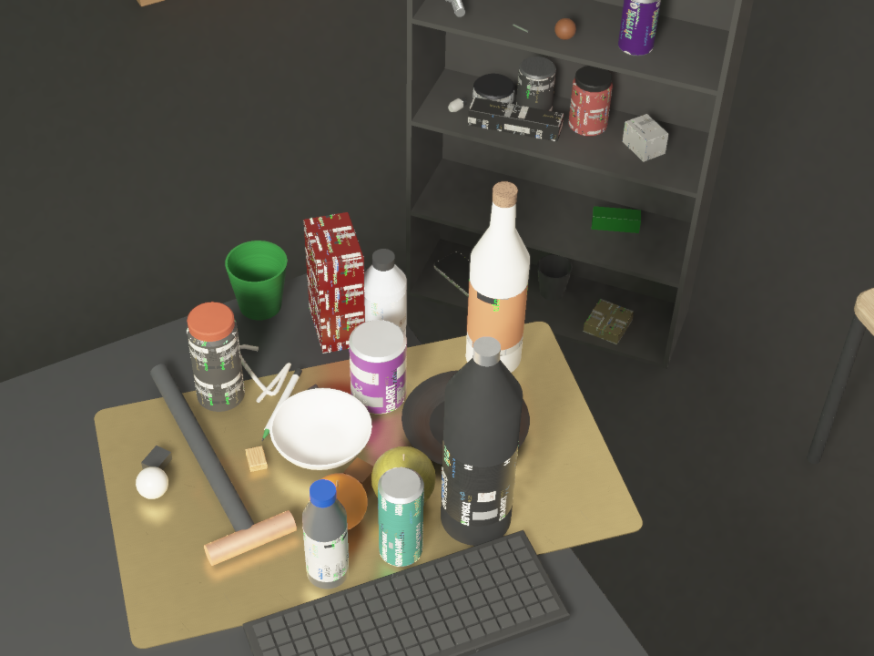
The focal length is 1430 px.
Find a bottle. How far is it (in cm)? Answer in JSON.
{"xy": [325, 537], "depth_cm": 162.2}
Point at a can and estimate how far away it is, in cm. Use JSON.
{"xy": [379, 365], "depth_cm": 181.3}
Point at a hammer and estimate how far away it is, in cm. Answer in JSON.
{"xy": [219, 481], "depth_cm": 177.4}
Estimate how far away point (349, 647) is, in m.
1.63
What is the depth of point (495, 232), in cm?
177.9
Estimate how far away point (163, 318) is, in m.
3.19
